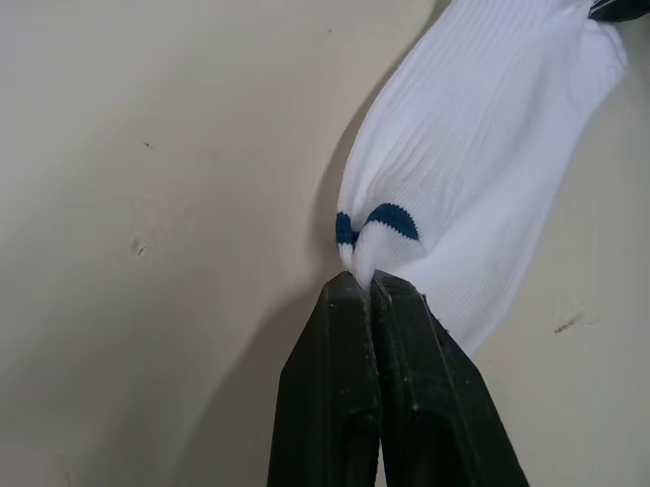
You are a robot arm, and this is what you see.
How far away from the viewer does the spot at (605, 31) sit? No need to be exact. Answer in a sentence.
The z-distance from the camera to the spot at (605, 31) is 0.18 metres.

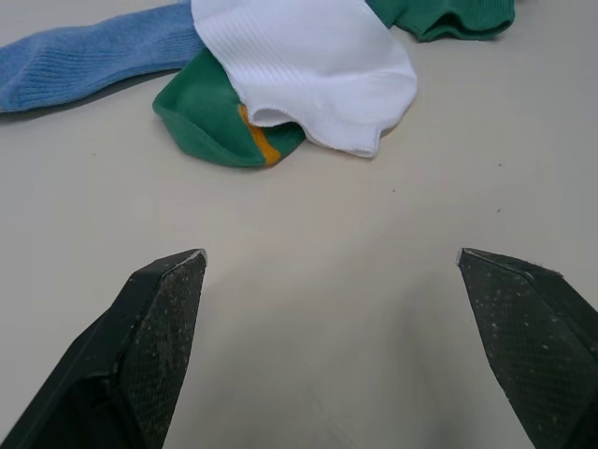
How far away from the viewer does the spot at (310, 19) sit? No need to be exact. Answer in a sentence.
The z-distance from the camera to the spot at (310, 19) is 0.19 metres.

